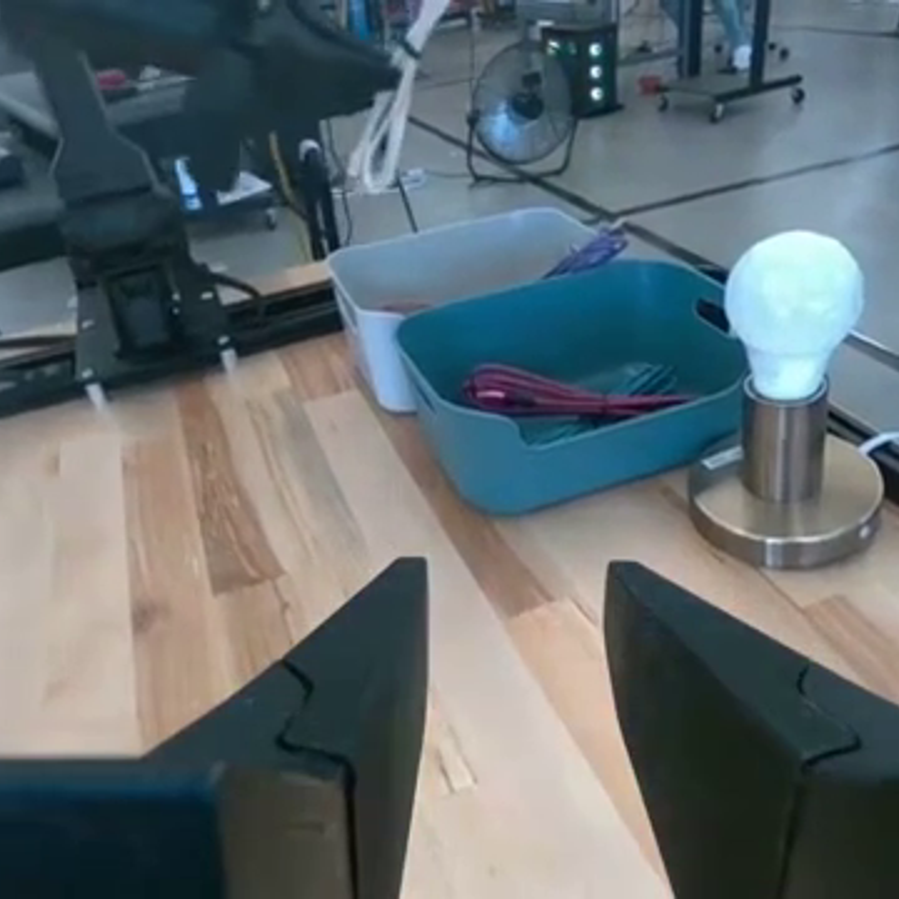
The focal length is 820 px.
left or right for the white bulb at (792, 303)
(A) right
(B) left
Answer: (A) right
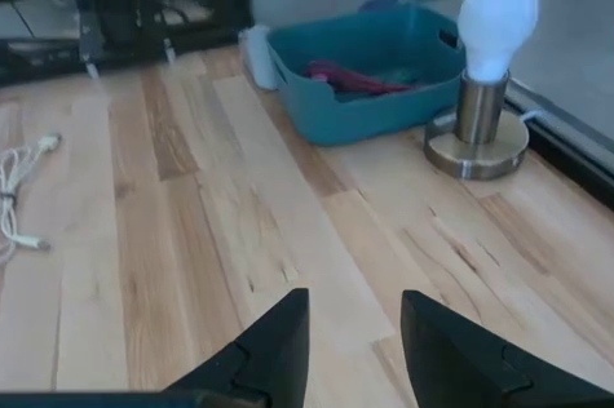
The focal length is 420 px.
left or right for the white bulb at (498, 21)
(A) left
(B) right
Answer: (B) right
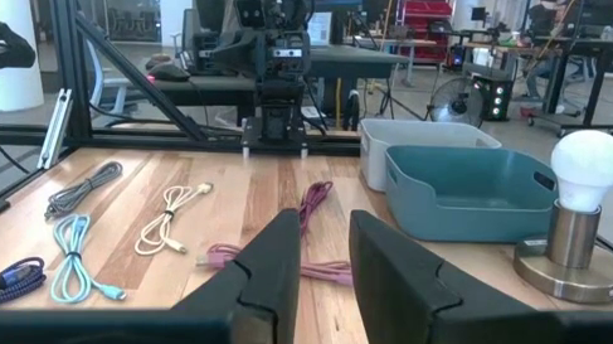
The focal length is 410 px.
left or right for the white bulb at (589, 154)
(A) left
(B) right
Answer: (B) right
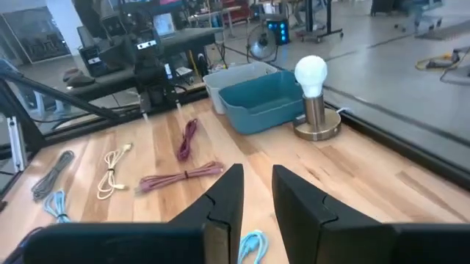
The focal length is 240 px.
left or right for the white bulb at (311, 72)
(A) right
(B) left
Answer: (A) right
